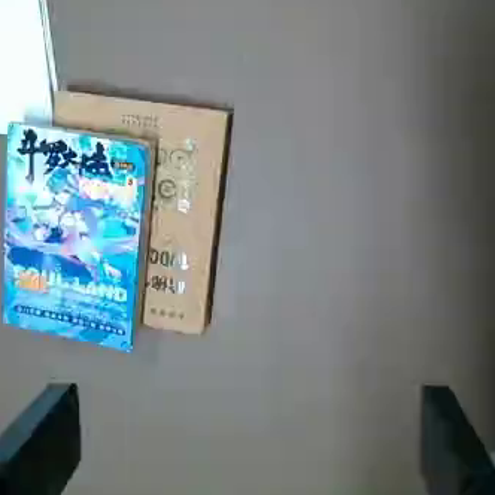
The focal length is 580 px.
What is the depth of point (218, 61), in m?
0.555
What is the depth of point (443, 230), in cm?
56.8
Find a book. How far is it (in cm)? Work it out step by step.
Position in the image: (73, 228)
Endpoints: (64, 336), (81, 132)
Apparent span = √((81 - 64)² + (336 - 132)²) = 205 px
Actual span ≈ 21.1 cm
Depth = focal length · actual span / apparent span = 580 · 21.1 / 205 = 59.7 cm
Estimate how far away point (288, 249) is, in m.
0.586
